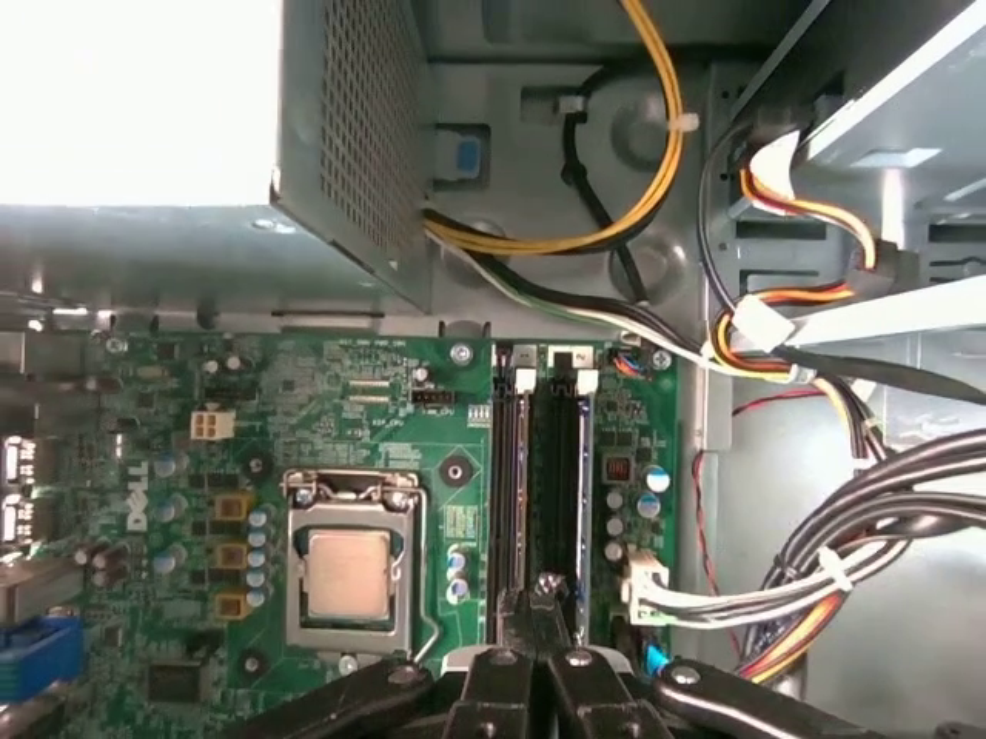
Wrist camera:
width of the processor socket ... 1.2 inches
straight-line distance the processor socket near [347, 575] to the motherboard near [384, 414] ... 2.3 inches
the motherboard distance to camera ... 8.9 inches
